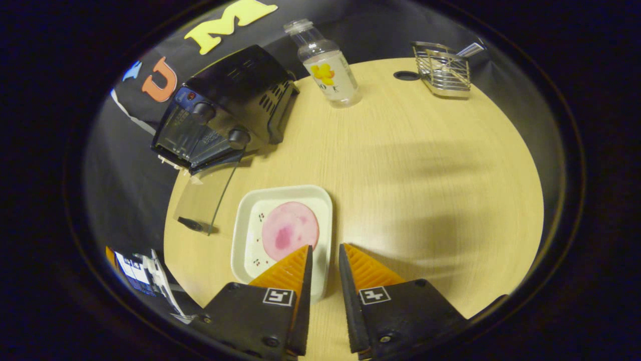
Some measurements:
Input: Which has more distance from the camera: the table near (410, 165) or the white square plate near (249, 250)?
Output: white square plate
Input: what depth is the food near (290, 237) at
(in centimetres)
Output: 17.6
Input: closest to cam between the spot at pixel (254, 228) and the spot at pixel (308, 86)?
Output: spot at pixel (254, 228)
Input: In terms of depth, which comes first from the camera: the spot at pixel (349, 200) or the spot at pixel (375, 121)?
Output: spot at pixel (349, 200)
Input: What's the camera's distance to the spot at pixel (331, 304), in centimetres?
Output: 12.4
